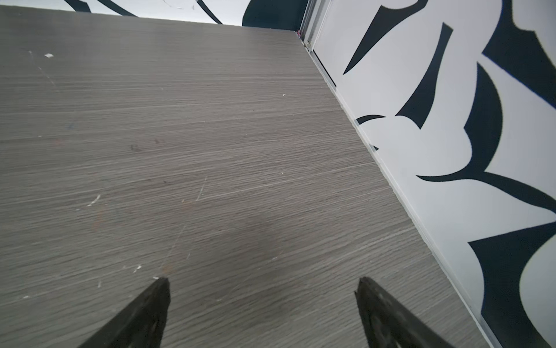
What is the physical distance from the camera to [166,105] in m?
0.25

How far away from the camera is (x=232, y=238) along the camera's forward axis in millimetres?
186

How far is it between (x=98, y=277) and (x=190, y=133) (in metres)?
0.15

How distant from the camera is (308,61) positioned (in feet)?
1.22

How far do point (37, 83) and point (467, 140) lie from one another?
51.2 cm

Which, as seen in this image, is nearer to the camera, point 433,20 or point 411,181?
point 433,20

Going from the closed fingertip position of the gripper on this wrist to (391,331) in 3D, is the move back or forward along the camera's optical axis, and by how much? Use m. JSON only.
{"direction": "back", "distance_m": 0.024}

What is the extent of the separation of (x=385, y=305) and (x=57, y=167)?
272 millimetres

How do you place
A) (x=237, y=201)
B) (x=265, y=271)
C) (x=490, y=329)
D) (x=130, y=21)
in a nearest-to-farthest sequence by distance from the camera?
(x=265, y=271), (x=237, y=201), (x=490, y=329), (x=130, y=21)

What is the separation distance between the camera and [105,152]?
0.662 ft

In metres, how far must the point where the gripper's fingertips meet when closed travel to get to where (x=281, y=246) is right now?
0.10

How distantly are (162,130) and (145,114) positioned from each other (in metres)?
0.03

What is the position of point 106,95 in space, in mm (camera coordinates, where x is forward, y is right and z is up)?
(237, -193, 92)

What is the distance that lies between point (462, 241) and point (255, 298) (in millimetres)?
279

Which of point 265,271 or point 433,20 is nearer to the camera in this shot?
point 265,271

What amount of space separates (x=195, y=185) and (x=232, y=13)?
37.2 cm

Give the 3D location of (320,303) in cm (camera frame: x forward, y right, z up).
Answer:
(17.4, 4.9, -10.7)

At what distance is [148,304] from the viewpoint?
0.249 feet

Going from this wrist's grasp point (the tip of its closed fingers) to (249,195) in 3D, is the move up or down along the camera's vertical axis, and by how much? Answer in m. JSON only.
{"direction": "up", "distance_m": 0.031}

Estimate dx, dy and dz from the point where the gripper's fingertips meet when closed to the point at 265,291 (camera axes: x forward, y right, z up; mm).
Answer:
(76, 2, -44)

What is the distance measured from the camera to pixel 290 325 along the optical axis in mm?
162

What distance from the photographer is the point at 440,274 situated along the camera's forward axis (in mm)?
213

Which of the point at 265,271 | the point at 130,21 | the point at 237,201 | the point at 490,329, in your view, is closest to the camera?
the point at 265,271

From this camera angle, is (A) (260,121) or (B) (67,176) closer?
(B) (67,176)

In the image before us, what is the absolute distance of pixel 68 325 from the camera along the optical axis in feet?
0.44

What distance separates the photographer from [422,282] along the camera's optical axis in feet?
0.67

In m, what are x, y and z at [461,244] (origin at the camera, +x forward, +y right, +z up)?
(0.253, 0.256, -0.083)
